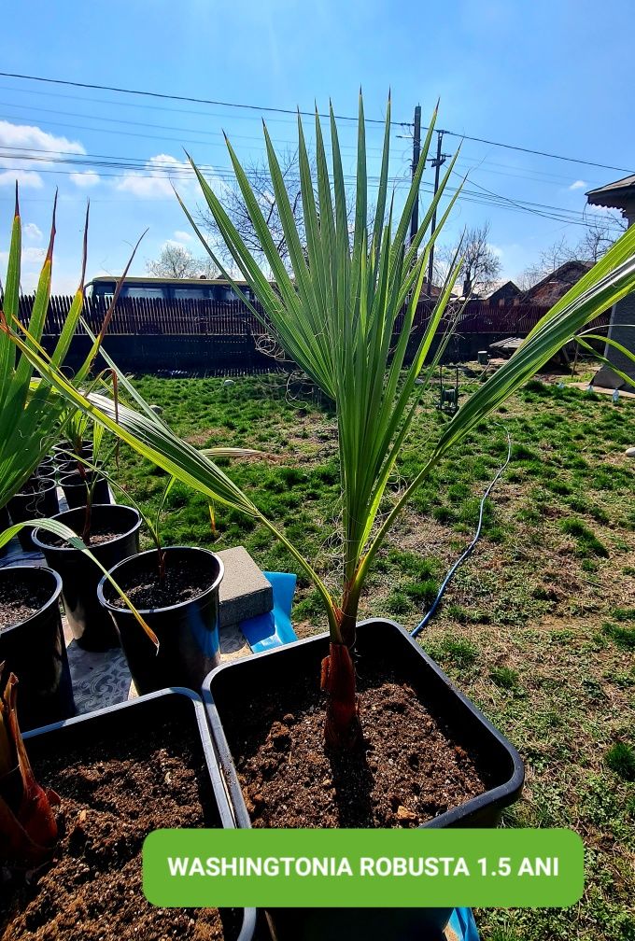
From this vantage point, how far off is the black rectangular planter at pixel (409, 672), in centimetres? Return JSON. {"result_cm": 71.8}
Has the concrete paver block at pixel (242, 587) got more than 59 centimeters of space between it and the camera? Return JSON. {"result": true}
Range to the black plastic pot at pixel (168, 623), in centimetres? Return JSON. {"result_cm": 77.7}
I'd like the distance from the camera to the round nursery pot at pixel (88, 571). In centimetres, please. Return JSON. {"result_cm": 97.2}
